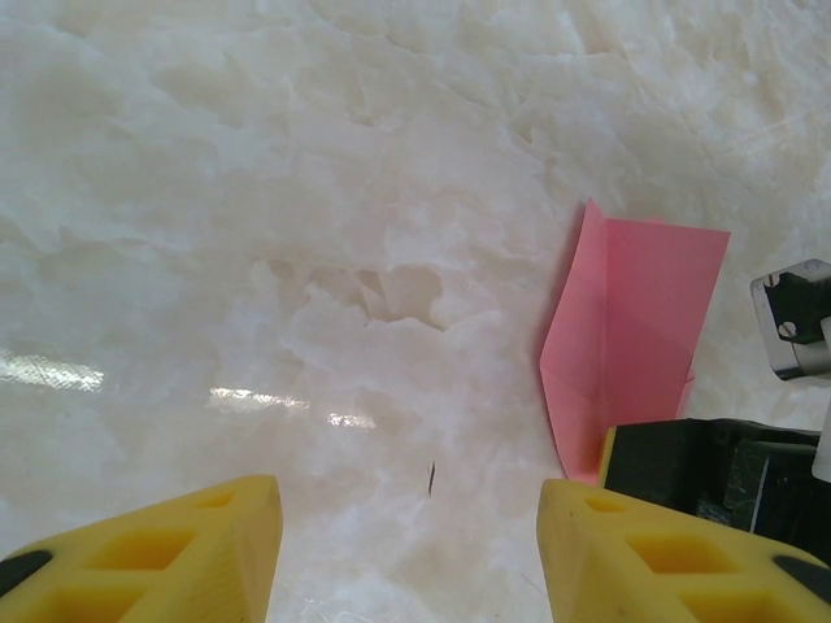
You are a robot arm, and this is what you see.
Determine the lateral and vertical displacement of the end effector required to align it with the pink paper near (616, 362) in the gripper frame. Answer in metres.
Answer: You'd move 0.106 m right and 0.066 m down.
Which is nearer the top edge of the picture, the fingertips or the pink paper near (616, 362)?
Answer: The pink paper near (616, 362) is closer to the top edge than the fingertips.
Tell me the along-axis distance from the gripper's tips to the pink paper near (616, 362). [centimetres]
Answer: 15.8 cm or so.
